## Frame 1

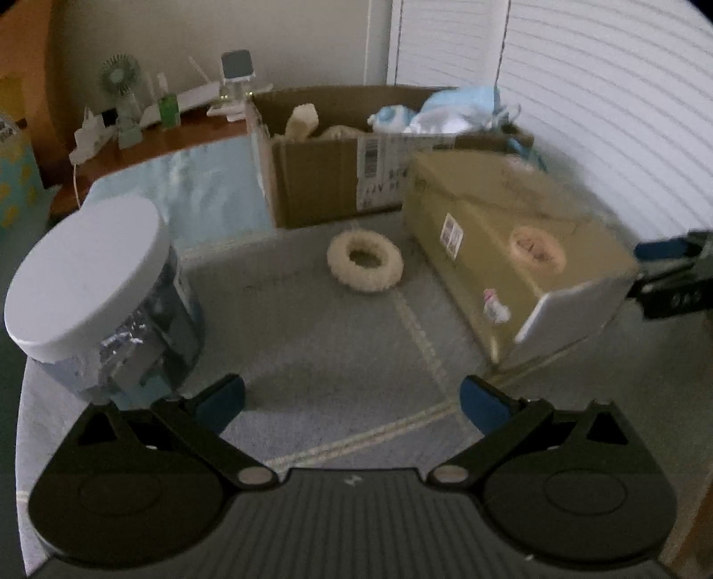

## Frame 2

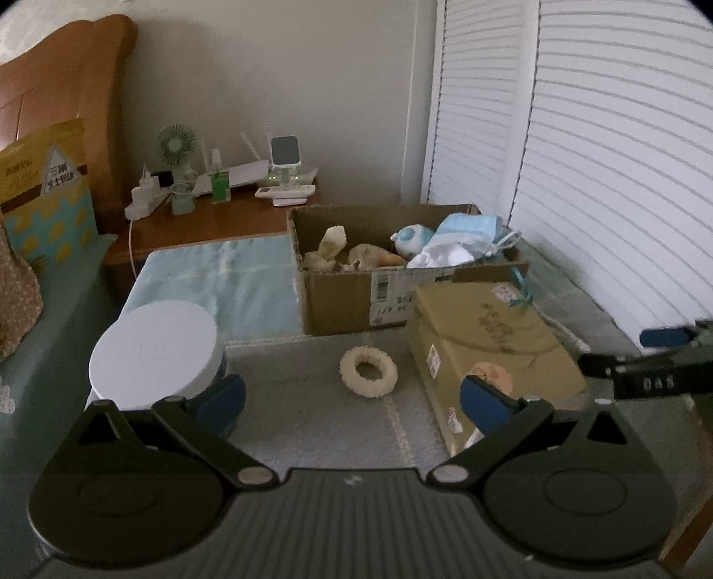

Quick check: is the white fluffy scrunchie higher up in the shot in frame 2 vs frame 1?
no
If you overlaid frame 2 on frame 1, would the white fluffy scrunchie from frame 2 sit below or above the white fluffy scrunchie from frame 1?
below
